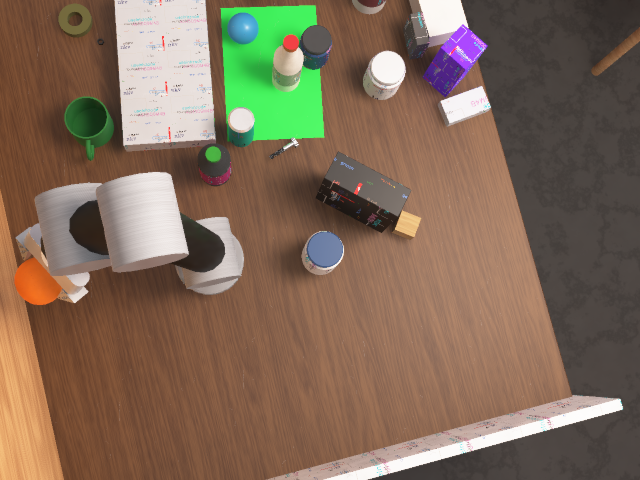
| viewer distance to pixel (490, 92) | 2.7 m. |
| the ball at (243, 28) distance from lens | 2.0 m. |
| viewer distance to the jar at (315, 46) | 1.9 m. |
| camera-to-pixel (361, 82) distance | 2.0 m. |
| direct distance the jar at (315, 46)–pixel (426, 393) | 0.8 m. |
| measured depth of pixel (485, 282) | 2.0 m. |
